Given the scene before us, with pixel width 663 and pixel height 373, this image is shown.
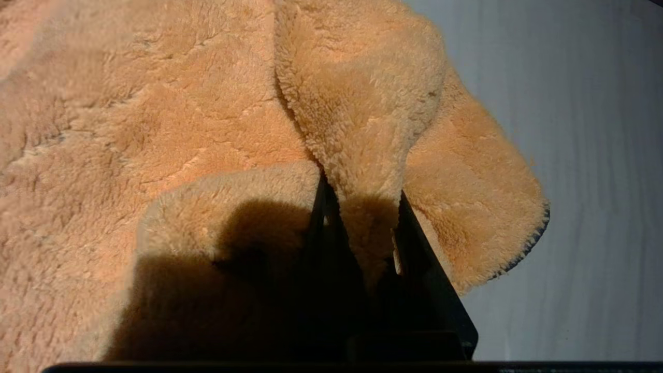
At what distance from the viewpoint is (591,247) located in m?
0.18

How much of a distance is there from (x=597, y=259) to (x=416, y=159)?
139mm

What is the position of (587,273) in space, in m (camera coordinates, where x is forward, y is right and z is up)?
(0.180, 0.140, -0.047)

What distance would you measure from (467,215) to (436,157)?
0.083 feet

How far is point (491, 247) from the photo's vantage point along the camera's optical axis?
0.399 feet

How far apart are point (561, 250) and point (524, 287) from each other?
3.4cm

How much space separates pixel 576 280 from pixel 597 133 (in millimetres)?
97

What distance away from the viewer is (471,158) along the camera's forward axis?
0.13 metres

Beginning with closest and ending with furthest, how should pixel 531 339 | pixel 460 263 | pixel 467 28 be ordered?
pixel 460 263 < pixel 531 339 < pixel 467 28

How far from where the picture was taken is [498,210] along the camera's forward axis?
4.97 inches

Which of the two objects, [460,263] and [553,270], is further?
[553,270]

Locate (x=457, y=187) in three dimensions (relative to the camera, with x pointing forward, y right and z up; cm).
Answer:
(12.7, 4.8, 0.0)

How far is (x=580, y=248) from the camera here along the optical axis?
0.18m

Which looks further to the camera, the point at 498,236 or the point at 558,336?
the point at 558,336

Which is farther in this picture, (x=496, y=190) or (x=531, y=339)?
(x=531, y=339)

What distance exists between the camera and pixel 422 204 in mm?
122

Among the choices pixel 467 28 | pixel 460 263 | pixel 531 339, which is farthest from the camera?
pixel 467 28

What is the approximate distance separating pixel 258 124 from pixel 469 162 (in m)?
0.08

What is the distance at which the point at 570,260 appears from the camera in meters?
0.18

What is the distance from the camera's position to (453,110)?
13.8 cm

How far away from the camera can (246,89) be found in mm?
120

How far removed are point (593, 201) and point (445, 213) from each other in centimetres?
13.4

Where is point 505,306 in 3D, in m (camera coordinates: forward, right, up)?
(0.161, 0.084, -0.058)
